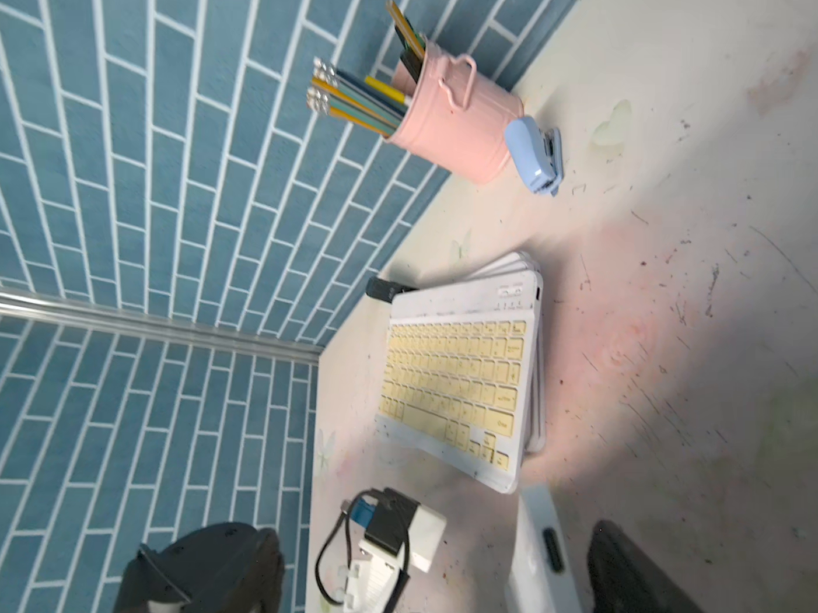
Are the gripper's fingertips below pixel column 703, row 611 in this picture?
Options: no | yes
no
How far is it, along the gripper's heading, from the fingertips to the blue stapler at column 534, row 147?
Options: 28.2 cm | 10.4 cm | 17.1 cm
28.2 cm
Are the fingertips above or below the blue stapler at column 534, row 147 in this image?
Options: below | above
below
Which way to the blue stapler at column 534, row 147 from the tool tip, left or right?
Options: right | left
right
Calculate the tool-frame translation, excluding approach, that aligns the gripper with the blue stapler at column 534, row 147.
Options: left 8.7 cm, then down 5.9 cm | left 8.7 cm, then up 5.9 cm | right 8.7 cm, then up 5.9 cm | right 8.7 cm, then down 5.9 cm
right 8.7 cm, then up 5.9 cm
